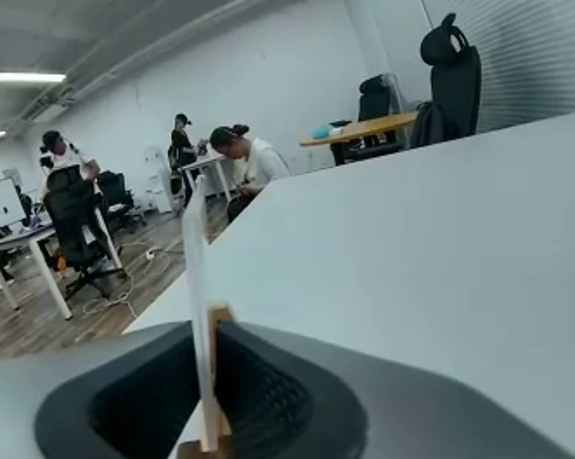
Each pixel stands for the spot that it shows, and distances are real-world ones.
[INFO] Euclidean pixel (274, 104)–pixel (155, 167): 2.63 m.
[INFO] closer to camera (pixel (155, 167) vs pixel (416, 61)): Pixel (416, 61).
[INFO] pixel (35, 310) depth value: 1.78 m.
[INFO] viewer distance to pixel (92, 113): 4.31 m.
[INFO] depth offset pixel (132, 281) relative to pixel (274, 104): -1.88 m.
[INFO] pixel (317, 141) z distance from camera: 1.90 m.
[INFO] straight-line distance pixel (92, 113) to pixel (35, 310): 4.64 m.
